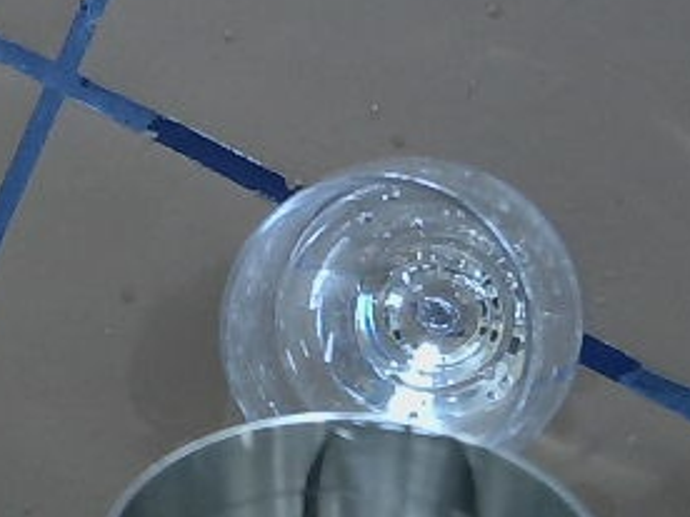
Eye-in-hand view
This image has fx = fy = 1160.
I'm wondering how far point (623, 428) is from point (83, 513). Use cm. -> 20.8 cm.
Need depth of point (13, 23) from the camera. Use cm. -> 45.9 cm.
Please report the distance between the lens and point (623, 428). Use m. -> 0.411 m.
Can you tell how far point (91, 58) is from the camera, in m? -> 0.452 m.
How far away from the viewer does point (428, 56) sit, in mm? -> 426 mm.
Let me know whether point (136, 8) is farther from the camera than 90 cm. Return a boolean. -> False
